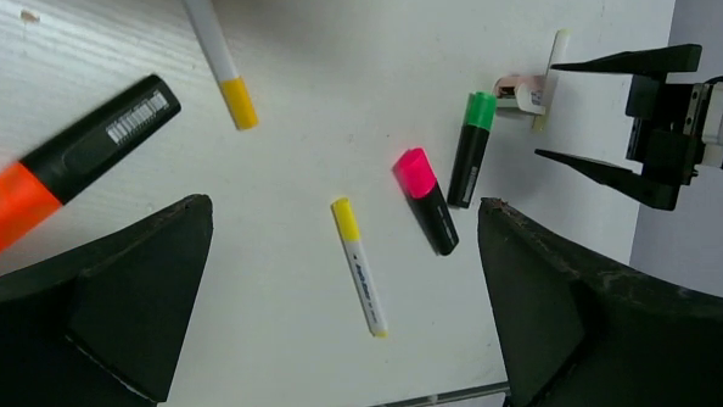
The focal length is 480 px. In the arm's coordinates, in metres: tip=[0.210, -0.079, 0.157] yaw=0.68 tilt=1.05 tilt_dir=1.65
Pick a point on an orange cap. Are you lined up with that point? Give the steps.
Orange cap: pixel (16, 202)
Spot straight below the gripper: (159, 166)
Offset right in the image ≈ -0.066 m
Offset up in the image ≈ -0.008 m
Image right, in the arm's axes = (cos(yaw), sin(yaw)) = (cos(0.68), sin(0.68)) = (0.778, 0.629)
Image up, in the arm's axes = (-sin(yaw), cos(yaw)) = (-0.629, 0.778)
Move = offset right × image right + offset up × image up = -0.066 × (0.778, 0.629) + (-0.008) × (-0.629, 0.778) = (-0.046, -0.048) m
New position = tip + move = (0.210, -0.079) + (-0.046, -0.048) = (0.164, -0.127) m
Length of the move = √((-0.046)² + (-0.048)²) = 0.066 m
Lined up (within 0.02 m)? 0.066 ≥ 0.02, so no
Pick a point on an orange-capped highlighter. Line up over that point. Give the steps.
Orange-capped highlighter: pixel (54, 173)
Spot straight below the gripper: (159, 166)
Offset right in the image ≈ -0.052 m
Offset up in the image ≈ 0.002 m
Image right, in the arm's axes = (cos(yaw), sin(yaw)) = (cos(0.68), sin(0.68)) = (0.778, 0.629)
Image up, in the arm's axes = (-sin(yaw), cos(yaw)) = (-0.629, 0.778)
Move = offset right × image right + offset up × image up = -0.052 × (0.778, 0.629) + 0.002 × (-0.629, 0.778) = (-0.042, -0.031) m
New position = tip + move = (0.210, -0.079) + (-0.042, -0.031) = (0.168, -0.110) m
Length of the move = √((-0.042)² + (-0.031)²) = 0.052 m
Lined up already (within 0.02 m)? 0.052 ≥ 0.02, so no
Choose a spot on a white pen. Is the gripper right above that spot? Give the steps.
White pen: pixel (342, 212)
Spot straight below the gripper: (159, 166)
Offset right in the image ≈ 0.125 m
Offset up in the image ≈ -0.042 m
Image right, in the arm's axes = (cos(yaw), sin(yaw)) = (cos(0.68), sin(0.68)) = (0.778, 0.629)
Image up, in the arm's axes = (-sin(yaw), cos(yaw)) = (-0.629, 0.778)
Move = offset right × image right + offset up × image up = 0.125 × (0.778, 0.629) + (-0.042) × (-0.629, 0.778) = (0.124, 0.046) m
New position = tip + move = (0.210, -0.079) + (0.124, 0.046) = (0.334, -0.033) m
Length of the move = √(0.124² + 0.046²) = 0.132 m
Lined up (within 0.02 m)? 0.132 ≥ 0.02, so no
